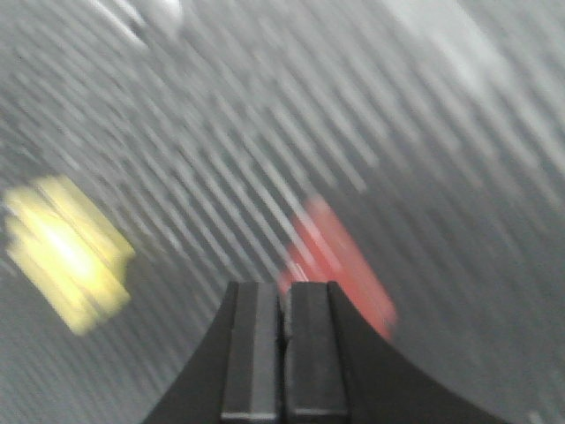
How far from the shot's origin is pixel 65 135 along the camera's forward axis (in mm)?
276

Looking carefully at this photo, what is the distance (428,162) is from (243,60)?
0.111 meters

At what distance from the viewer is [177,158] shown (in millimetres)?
262

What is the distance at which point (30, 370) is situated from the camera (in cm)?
36.0

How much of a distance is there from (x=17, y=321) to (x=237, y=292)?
28.4 centimetres

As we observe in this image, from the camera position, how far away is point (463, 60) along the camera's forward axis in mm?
208

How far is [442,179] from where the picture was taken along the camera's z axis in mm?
224

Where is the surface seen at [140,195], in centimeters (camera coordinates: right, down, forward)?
(-8.8, -0.2, 27.6)

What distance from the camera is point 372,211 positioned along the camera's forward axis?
0.239 metres

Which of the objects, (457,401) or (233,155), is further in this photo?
(233,155)

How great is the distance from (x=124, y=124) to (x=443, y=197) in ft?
0.614

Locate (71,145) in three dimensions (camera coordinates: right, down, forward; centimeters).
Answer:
(-13.2, -3.4, 27.7)

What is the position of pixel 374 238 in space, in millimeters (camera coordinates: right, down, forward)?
(52, 23, 244)

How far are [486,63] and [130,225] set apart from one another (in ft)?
0.741

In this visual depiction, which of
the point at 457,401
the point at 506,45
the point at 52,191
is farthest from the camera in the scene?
the point at 52,191

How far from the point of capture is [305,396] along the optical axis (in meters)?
0.074

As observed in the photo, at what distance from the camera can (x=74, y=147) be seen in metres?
0.276

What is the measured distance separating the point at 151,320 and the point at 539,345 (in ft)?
0.790

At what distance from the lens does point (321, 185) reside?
9.54 inches

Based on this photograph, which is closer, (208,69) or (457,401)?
(457,401)

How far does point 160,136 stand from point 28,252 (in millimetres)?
119

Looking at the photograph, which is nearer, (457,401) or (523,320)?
(457,401)

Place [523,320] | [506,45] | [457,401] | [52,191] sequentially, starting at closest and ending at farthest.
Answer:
[457,401] → [506,45] → [523,320] → [52,191]
